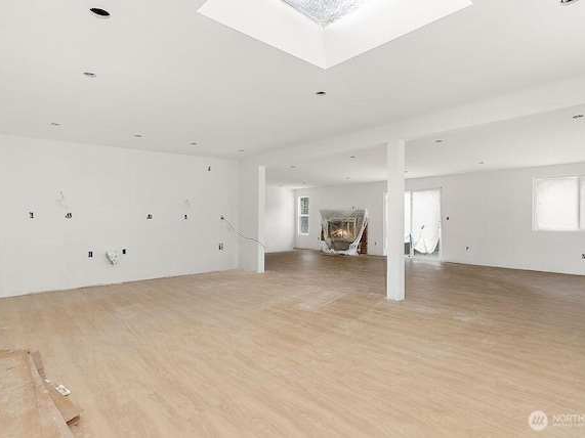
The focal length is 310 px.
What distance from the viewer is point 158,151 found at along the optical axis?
632 cm

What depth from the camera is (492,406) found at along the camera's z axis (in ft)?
6.14

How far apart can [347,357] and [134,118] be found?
12.7 feet

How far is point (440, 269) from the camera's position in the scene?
23.5 ft

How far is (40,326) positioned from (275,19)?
3.88 m

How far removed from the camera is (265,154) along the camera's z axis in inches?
259

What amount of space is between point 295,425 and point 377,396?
596 millimetres

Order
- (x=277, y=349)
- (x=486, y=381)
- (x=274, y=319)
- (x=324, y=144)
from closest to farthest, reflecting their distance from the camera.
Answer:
(x=486, y=381)
(x=277, y=349)
(x=274, y=319)
(x=324, y=144)

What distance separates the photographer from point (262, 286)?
17.9 feet

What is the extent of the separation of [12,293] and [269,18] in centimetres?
554

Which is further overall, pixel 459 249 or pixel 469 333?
pixel 459 249

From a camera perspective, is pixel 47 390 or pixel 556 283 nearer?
pixel 47 390

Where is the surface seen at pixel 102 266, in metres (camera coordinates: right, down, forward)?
(-3.40, 0.86, 5.75)

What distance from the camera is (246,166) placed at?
23.6ft

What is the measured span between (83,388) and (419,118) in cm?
437

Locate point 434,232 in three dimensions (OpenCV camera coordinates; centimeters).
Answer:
(411, 40, 892)

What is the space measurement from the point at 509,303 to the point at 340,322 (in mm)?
2560

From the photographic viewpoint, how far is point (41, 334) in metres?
3.25

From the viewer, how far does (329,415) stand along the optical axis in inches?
71.8

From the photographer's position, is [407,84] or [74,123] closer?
[407,84]

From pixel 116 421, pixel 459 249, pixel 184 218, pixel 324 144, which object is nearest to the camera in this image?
pixel 116 421

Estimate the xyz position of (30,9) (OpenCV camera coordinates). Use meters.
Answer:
(-1.62, -1.30, 2.00)

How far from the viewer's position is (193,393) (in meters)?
2.09
